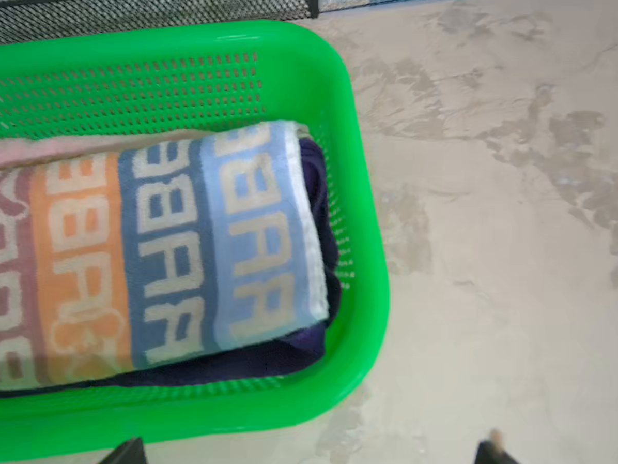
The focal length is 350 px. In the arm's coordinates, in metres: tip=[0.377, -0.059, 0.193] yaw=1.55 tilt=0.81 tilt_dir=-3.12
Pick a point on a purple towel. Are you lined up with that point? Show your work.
Purple towel: pixel (275, 358)
Going straight down, the gripper lands at: (312, 398)
Offset right in the picture: about -0.022 m
Offset up in the picture: about 0.019 m
Picture right, in the arm's axes = (cos(yaw), sin(yaw)) = (cos(1.55), sin(1.55)) = (0.021, 1.000)
Picture up, in the arm's axes = (-sin(yaw), cos(yaw)) = (-1.000, 0.021)
Move = offset right * picture right + offset up * picture up = -0.022 * (0.021, 1.000) + 0.019 * (-1.000, 0.021) = (-0.019, -0.022) m
Goal = tip + move = (0.377, -0.059) + (-0.019, -0.022) = (0.358, -0.081) m
Length of the move = sqrt((-0.019)^2 + (-0.022)^2) = 0.029 m
Lined up (within 0.02 m)? 0.029 >= 0.02, so no
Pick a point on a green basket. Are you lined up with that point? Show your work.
Green basket: pixel (213, 77)
Going straight down, the gripper lands at: (312, 398)
Offset right in the picture: about -0.082 m
Offset up in the picture: about 0.226 m
Picture right, in the arm's axes = (cos(yaw), sin(yaw)) = (cos(1.55), sin(1.55)) = (0.021, 1.000)
Picture up, in the arm's axes = (-sin(yaw), cos(yaw)) = (-1.000, 0.021)
Move = offset right * picture right + offset up * picture up = -0.082 * (0.021, 1.000) + 0.226 * (-1.000, 0.021) = (-0.228, -0.077) m
Goal = tip + move = (0.377, -0.059) + (-0.228, -0.077) = (0.149, -0.136) m
Length of the move = sqrt((-0.228)^2 + (-0.077)^2) = 0.241 m
Lined up (within 0.02 m)? 0.241 >= 0.02, so no
